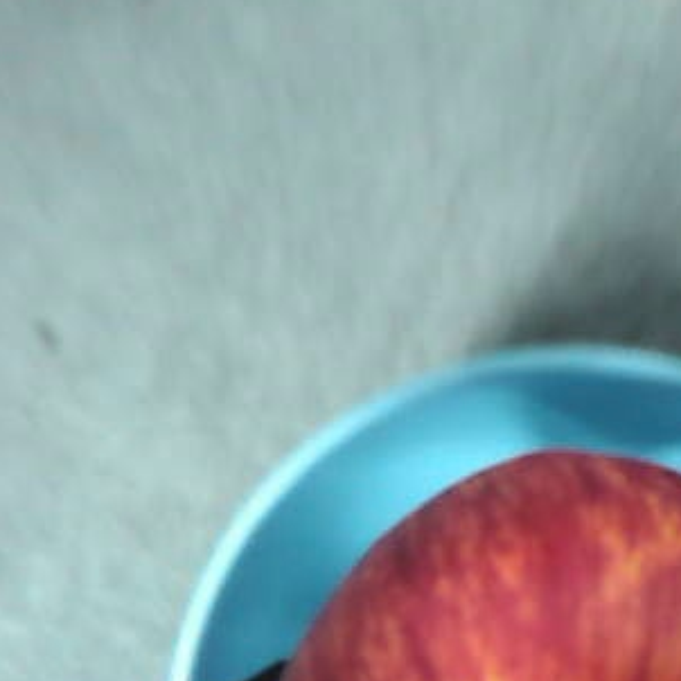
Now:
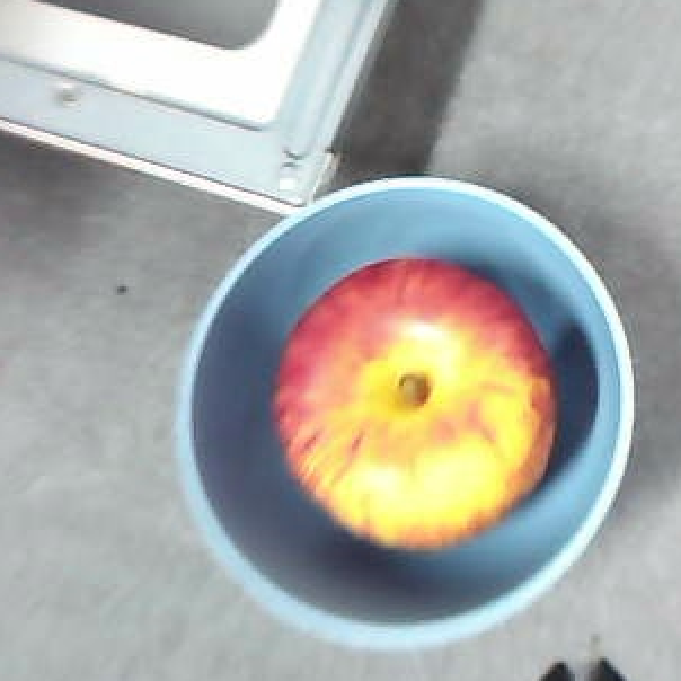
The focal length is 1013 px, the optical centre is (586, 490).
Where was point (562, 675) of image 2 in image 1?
on the gripper
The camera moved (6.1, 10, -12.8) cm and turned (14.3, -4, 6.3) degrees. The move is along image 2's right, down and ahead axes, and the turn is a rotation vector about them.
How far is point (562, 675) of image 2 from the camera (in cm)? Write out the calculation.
Same point in image 1: it moves with the camera, so can't triangulate
Depth by eye: about 12.2 cm
